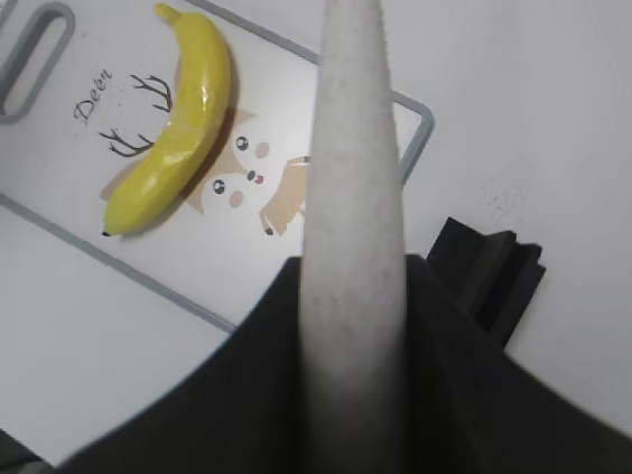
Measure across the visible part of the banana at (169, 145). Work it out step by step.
Actual size: about 16.1 cm
Edge pixels: (151, 221), (201, 15)
Apparent size = sqrt((201 - 151)^2 + (221 - 15)^2) = 212 px
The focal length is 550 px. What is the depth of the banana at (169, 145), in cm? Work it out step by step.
Distance from the camera = focal length * actual size / apparent size = 550 * 16.1 / 212 = 41.8 cm
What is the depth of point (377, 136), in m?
0.104
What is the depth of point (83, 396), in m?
0.433
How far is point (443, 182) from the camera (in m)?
0.416
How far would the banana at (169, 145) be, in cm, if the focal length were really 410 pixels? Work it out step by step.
Distance from the camera = focal length * actual size / apparent size = 410 * 16.1 / 212 = 31.1 cm
